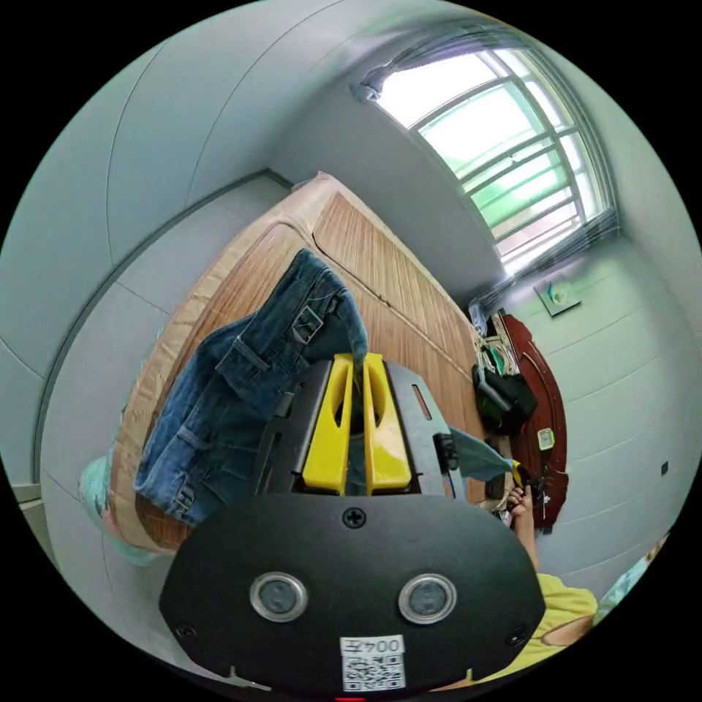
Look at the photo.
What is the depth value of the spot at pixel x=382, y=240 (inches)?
That's 40.9 inches.
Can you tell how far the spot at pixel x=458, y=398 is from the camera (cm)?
99.5 centimetres or so.
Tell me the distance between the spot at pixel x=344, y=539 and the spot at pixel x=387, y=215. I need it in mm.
I get 1939 millimetres.
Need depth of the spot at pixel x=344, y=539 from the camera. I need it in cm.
The spot at pixel x=344, y=539 sits about 4.1 centimetres away.
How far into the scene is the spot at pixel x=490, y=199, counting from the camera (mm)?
The depth is 1387 millimetres.
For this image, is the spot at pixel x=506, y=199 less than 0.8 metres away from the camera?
No.
